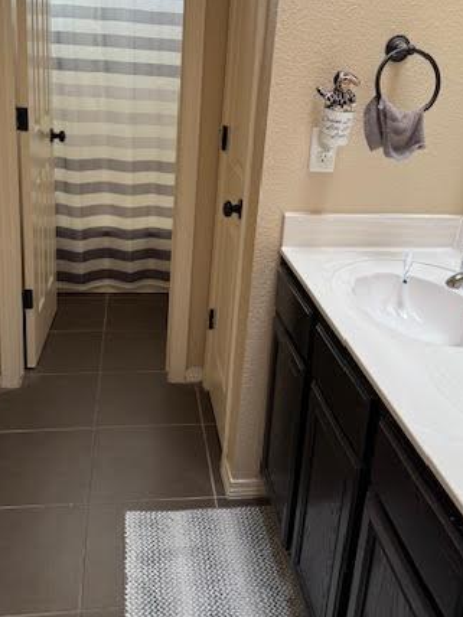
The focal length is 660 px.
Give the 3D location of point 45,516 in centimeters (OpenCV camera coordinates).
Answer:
(-58, 65, 216)

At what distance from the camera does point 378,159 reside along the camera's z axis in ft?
6.19

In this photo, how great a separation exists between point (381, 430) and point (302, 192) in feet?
2.75

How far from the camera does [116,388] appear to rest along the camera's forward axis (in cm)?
286

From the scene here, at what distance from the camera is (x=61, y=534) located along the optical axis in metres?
2.10

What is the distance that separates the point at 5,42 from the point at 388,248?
1.54m

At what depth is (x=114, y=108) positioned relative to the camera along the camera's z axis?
3325 mm

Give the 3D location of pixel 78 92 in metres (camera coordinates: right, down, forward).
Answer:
(-0.77, -1.08, 3.25)

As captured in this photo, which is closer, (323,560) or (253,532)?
(323,560)

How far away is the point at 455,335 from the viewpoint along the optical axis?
1.67 metres

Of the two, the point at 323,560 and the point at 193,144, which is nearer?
the point at 323,560

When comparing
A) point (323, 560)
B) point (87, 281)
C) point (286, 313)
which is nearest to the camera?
point (323, 560)

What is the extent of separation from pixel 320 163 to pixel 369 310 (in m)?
0.44

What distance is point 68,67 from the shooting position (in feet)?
10.5

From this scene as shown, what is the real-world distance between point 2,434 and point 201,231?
1083 millimetres

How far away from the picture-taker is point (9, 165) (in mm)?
2477

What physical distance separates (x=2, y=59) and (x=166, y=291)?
1.73m

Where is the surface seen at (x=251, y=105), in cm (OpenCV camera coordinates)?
(6, -60, 193)

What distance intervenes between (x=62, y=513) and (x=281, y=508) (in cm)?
72

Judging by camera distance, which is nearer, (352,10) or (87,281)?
(352,10)

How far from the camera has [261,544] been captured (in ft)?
6.93

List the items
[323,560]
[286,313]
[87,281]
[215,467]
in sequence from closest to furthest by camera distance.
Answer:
[323,560] → [286,313] → [215,467] → [87,281]

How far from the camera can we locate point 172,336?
287cm
